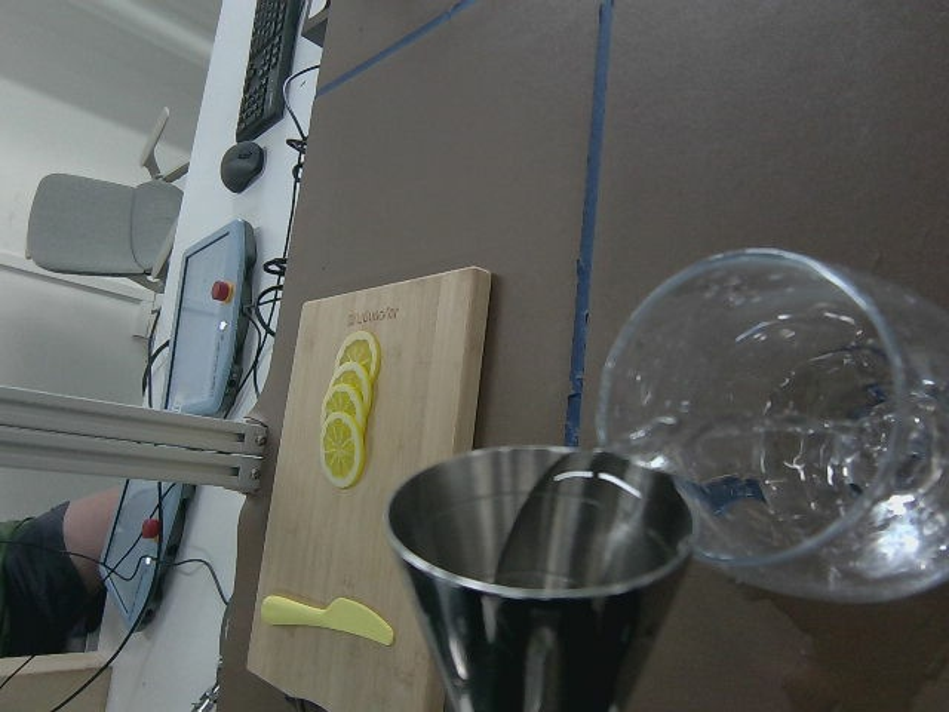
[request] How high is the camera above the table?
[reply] About 32.4cm.
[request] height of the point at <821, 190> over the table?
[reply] About 0.0cm.
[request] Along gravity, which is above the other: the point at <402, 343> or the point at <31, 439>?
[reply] The point at <31, 439>.
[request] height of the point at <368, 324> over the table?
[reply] About 1.7cm.
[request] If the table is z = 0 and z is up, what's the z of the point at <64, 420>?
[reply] About 18.2cm.
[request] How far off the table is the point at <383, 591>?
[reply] About 1.7cm.
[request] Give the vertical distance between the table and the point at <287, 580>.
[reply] About 1.8cm.
